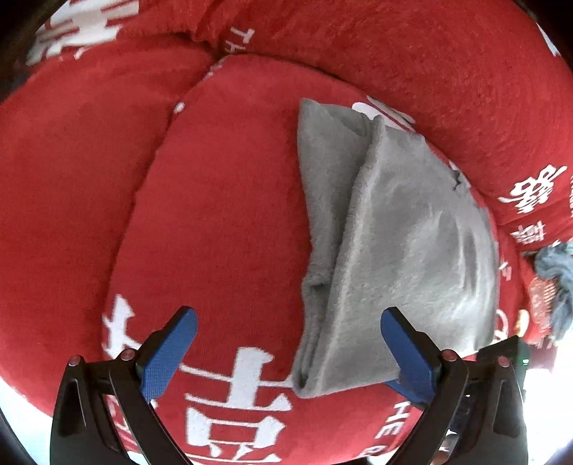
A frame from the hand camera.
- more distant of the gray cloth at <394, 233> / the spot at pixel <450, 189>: spot at pixel <450, 189>
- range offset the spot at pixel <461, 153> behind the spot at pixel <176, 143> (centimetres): 10.2
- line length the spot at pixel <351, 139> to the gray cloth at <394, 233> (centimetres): 10.4
